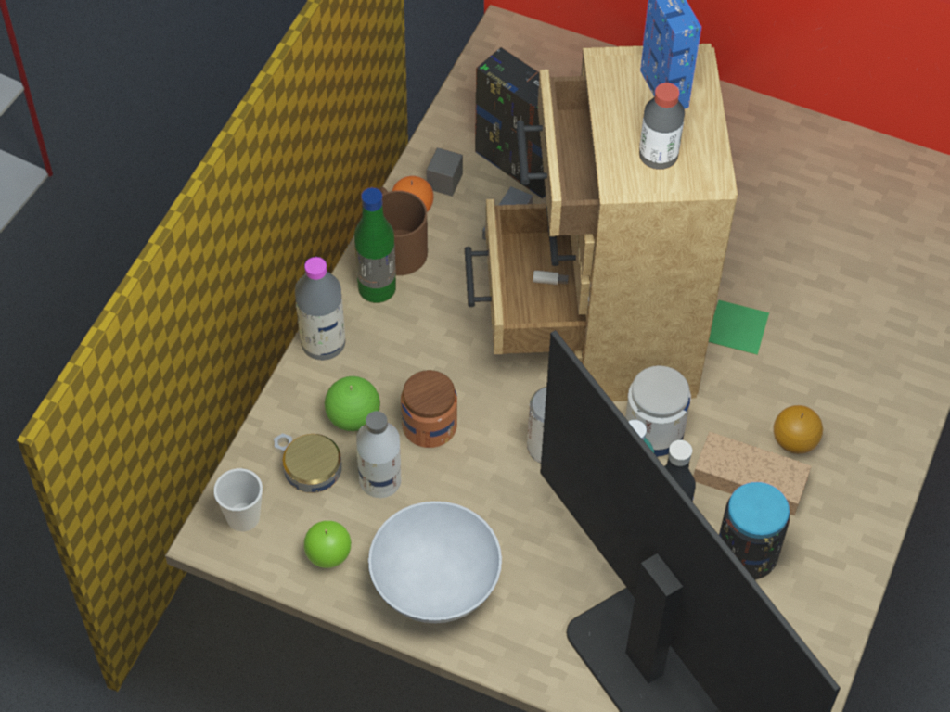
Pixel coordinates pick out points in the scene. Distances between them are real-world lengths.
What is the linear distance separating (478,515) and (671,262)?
449 millimetres

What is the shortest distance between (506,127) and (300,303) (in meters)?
0.47

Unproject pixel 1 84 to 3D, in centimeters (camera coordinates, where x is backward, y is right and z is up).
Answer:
(-371.7, -90.4, 51.8)

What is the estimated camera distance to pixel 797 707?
7.548 ft

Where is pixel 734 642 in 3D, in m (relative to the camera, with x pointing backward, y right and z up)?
(-2.383, 0.317, -0.351)

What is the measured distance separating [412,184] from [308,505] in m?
0.56

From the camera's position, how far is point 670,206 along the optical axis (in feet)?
8.29

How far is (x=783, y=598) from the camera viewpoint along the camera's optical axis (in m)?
2.75

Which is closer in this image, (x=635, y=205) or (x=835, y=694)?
(x=835, y=694)

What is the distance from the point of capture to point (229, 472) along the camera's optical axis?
9.043 feet

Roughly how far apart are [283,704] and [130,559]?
1.267 feet

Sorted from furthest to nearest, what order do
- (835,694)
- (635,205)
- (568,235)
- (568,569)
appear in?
1. (568,235)
2. (568,569)
3. (635,205)
4. (835,694)

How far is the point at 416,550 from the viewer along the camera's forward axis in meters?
2.77

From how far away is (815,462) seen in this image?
2869 millimetres

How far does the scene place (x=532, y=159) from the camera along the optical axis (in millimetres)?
3073

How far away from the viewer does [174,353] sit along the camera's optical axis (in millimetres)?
3027
